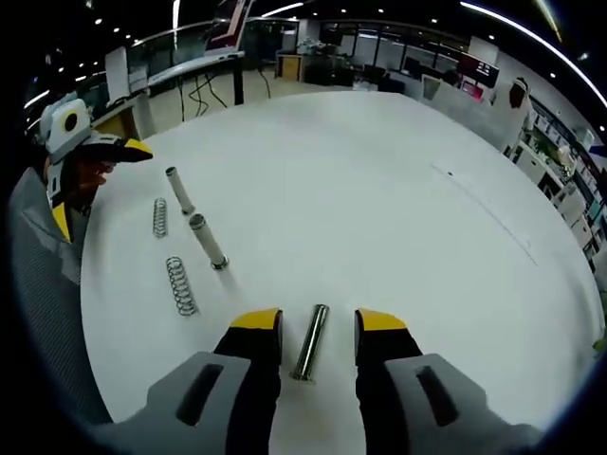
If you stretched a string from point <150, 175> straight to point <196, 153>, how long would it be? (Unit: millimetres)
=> ~90 millimeters
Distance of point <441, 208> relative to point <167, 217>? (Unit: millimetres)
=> ~348 millimeters
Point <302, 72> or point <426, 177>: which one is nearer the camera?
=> point <426, 177>
